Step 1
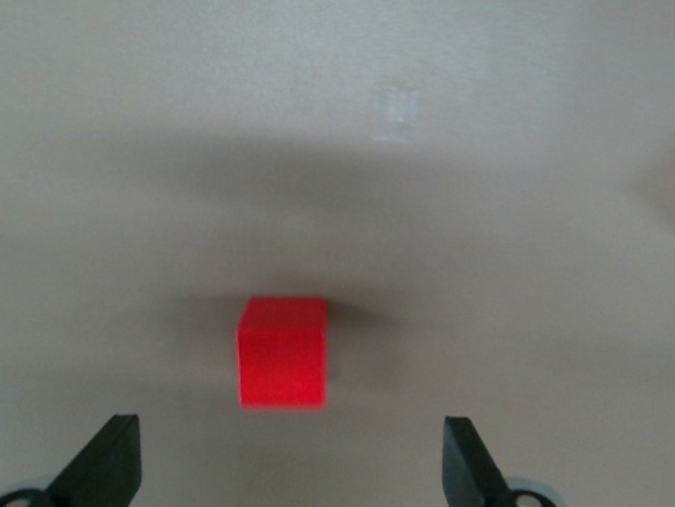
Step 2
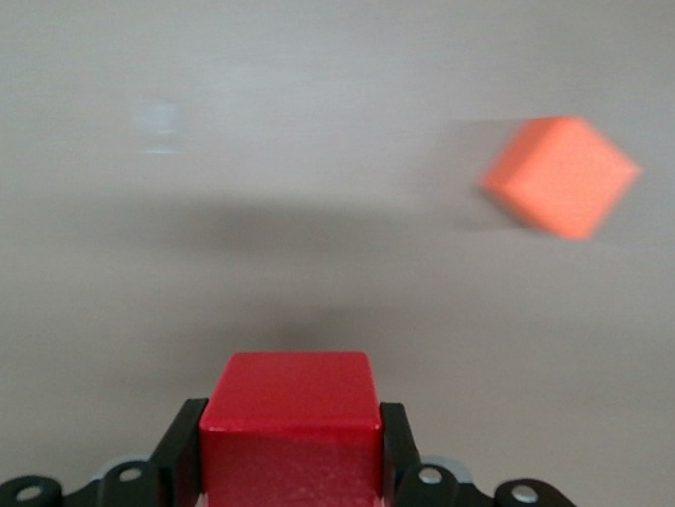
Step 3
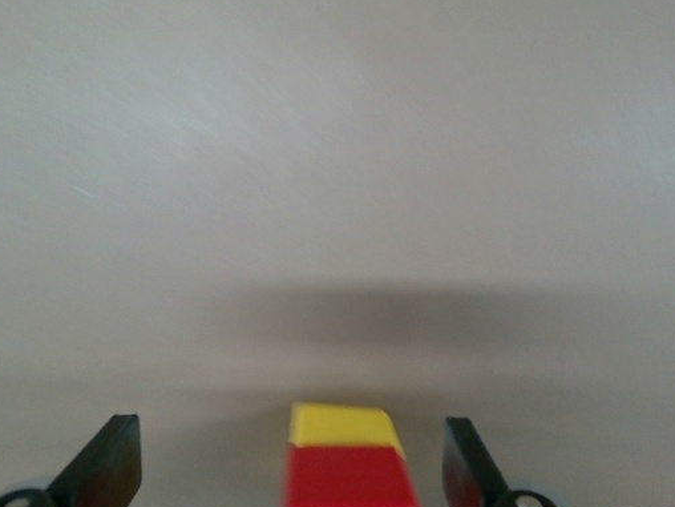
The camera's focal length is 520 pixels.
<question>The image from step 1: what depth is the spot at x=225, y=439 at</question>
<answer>36.3 centimeters</answer>
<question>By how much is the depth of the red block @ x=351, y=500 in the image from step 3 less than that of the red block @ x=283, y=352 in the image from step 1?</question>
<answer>9.6 centimeters</answer>
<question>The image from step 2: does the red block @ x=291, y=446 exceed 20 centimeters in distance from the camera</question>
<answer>no</answer>
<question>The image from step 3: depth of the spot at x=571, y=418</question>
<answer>28.8 centimeters</answer>
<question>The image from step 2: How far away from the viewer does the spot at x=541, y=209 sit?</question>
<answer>27.6 centimeters</answer>
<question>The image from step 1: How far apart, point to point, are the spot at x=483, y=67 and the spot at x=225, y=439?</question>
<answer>29.5 centimeters</answer>
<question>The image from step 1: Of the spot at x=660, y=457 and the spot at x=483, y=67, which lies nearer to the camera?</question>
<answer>the spot at x=483, y=67</answer>
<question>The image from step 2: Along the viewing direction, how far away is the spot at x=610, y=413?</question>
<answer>36.1 centimeters</answer>
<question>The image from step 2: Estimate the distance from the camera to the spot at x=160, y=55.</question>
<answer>28.2 centimeters</answer>
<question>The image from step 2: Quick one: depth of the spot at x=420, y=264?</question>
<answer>32.4 centimeters</answer>
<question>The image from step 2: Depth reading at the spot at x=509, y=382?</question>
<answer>34.8 centimeters</answer>
